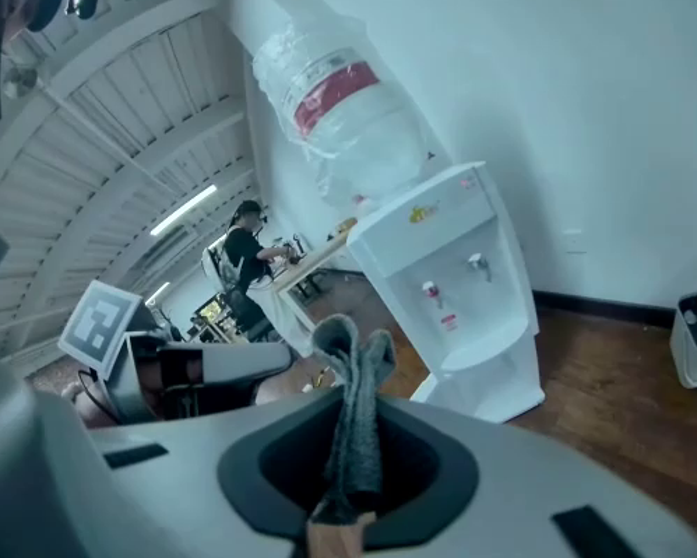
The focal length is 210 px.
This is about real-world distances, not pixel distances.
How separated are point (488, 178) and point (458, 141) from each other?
1.988ft

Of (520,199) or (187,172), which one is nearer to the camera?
(520,199)

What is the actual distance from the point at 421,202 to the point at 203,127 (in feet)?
8.850

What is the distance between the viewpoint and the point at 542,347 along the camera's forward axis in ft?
2.236

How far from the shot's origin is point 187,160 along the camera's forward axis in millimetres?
2311

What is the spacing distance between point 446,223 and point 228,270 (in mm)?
1689

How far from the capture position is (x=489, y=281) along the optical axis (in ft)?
1.301

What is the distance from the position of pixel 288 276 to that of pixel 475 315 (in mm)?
1356

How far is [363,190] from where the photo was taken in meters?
0.421

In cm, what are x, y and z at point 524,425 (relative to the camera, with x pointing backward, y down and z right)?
(-50.0, 51.0, 59.9)

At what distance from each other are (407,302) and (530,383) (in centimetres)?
62.1

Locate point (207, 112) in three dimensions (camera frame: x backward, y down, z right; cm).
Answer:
(-174.0, -184.1, -159.2)

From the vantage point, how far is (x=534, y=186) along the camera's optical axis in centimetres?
58.1

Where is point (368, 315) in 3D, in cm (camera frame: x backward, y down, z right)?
(-191.0, 33.5, 17.8)

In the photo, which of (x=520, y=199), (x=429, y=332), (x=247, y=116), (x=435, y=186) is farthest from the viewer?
(x=247, y=116)

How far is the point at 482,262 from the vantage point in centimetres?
35.7

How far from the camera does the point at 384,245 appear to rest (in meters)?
0.372

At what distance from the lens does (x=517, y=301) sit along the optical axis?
0.392 meters

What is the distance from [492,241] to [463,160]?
25.29 inches

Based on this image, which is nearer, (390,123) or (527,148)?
(390,123)

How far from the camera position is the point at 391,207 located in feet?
1.202

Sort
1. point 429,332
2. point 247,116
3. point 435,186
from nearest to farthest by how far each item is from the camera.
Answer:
point 435,186 → point 429,332 → point 247,116

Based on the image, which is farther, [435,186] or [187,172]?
[187,172]
